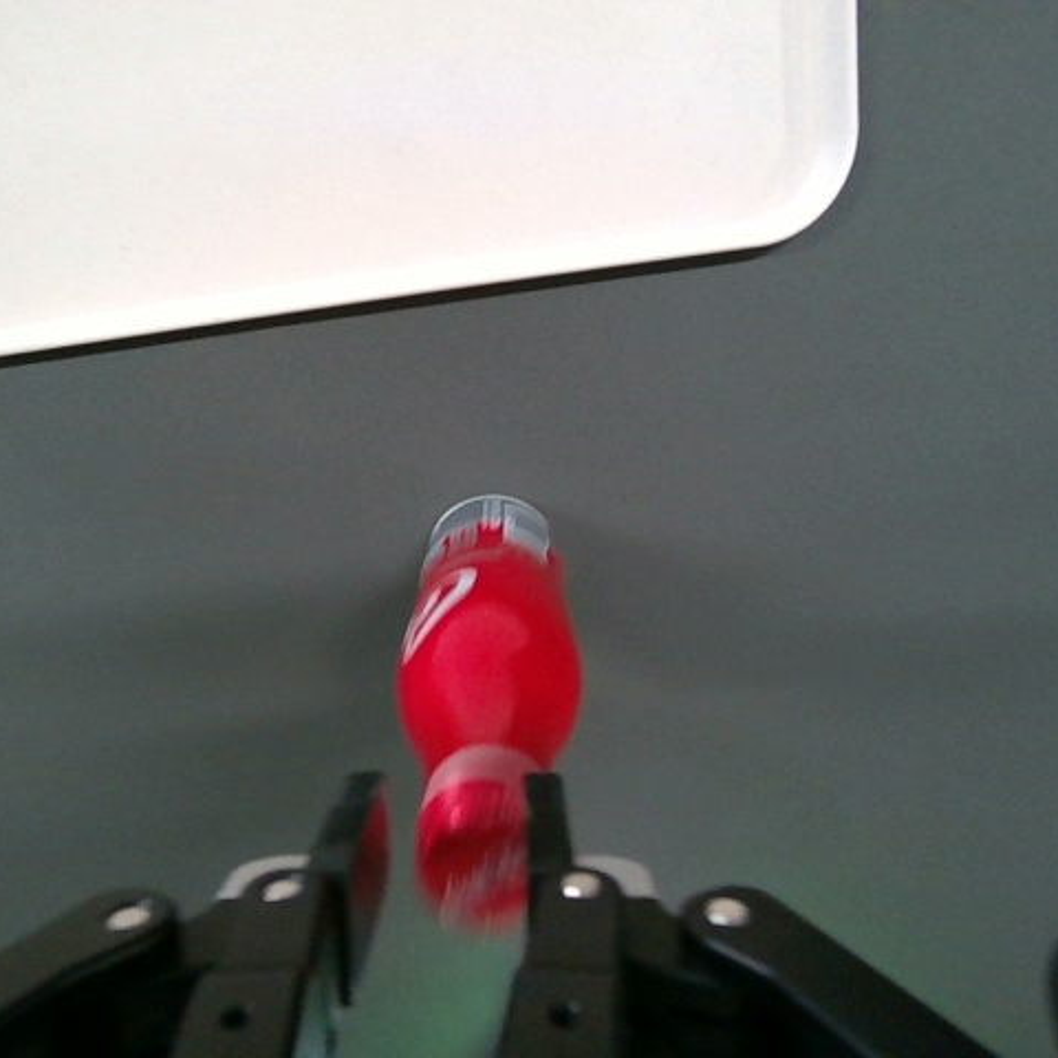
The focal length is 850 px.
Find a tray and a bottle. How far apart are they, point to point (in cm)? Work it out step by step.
Tray: pixel (31, 175), depth: about 29.3 cm
Bottle: pixel (488, 673), depth: about 21.1 cm
Difference in the image plane: about 22.5 cm
Depth difference = 29.3 - 21.1 = 8.2 cm
Distance = sqrt(difference in the image plane^2 + depth difference^2) = sqrt(22.5^2 + 8.2^2) = 23.9 cm
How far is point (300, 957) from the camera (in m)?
0.104
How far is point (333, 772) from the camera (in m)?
0.368
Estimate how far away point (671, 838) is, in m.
0.381
